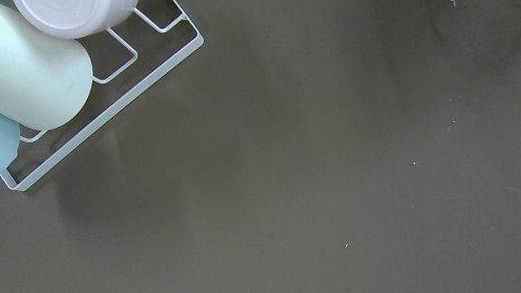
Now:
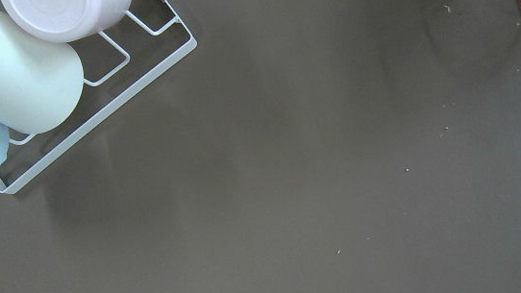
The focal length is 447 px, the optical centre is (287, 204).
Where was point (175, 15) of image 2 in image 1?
[182, 13]
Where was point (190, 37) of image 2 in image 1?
[197, 34]
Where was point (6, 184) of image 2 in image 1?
[16, 182]
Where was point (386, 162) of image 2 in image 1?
[393, 156]
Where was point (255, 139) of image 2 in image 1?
[262, 135]
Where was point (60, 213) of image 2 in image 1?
[69, 210]
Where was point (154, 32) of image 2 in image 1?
[161, 29]
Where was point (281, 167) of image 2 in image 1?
[288, 162]
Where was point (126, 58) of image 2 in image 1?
[134, 55]
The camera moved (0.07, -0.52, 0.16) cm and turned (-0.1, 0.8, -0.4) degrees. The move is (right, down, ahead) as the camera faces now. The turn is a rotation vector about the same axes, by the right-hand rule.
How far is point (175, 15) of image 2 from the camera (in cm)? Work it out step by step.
Match in image 1: (182, 13)
Lens distortion: small
Without the rotation = (182, 13) rotated by (0.1, -0.8, 0.4) degrees = (177, 11)
Shift in y = 11 − 15 = -4 px, too small to triangulate
Depth ≈ 40.1 cm
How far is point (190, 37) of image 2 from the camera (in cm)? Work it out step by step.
Match in image 1: (197, 34)
Lens distortion: small
Without the rotation = (197, 34) rotated by (0.1, -0.8, 0.4) degrees = (192, 32)
Shift in y = 32 − 37 = -5 px, too small to triangulate
Depth ≈ 40.1 cm
